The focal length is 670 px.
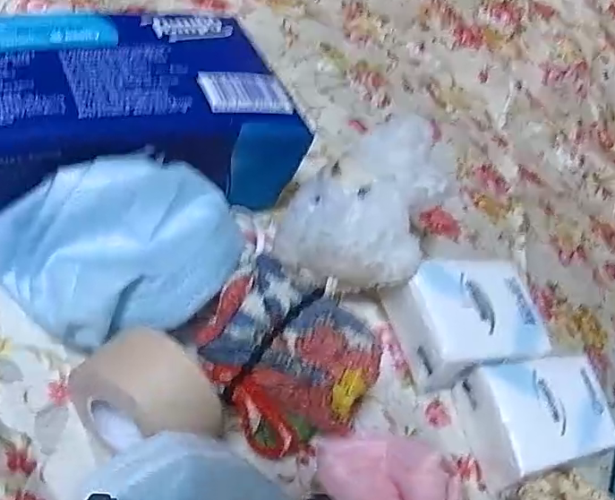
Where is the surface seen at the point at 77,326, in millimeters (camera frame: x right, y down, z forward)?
(-76, 24, 210)

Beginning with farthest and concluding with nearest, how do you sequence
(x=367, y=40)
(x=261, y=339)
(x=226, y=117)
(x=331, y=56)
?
1. (x=367, y=40)
2. (x=331, y=56)
3. (x=226, y=117)
4. (x=261, y=339)

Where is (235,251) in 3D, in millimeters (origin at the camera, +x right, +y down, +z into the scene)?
(-25, 0, 231)

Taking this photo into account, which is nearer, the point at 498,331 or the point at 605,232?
the point at 498,331

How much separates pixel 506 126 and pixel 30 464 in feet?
1.462

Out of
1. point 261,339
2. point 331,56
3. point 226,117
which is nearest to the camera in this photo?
point 261,339

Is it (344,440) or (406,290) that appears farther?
(406,290)

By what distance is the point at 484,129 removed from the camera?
48.4 cm

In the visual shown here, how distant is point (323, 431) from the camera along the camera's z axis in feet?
0.738

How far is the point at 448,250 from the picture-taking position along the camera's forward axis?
0.353 meters

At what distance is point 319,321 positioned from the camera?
0.732 feet

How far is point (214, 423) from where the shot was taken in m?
0.200

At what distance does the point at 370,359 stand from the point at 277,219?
10.9 centimetres

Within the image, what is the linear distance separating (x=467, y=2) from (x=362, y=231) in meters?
0.368

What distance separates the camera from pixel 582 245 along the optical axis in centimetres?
43.8

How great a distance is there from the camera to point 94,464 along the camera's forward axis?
0.686ft

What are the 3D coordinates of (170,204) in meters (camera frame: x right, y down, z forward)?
(-0.047, -0.016, 0.228)

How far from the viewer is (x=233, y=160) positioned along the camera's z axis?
273mm

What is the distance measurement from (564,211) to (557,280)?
9.3cm

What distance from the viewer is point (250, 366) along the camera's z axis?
219 mm

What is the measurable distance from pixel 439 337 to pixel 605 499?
0.356ft

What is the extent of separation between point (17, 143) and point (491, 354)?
0.678 ft
